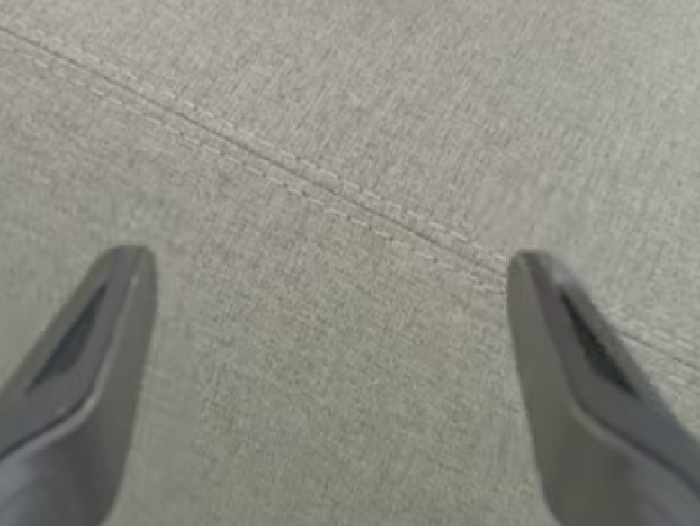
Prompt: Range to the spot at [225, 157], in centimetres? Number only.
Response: 24.4

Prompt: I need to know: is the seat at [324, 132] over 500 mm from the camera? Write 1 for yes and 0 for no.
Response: 0

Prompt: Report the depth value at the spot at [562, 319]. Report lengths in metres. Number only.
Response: 0.094

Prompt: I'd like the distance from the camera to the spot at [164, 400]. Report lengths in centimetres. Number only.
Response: 25.8

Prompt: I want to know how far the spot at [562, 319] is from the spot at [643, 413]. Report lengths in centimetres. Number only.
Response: 1.6

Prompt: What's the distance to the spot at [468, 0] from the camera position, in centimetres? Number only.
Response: 28.5

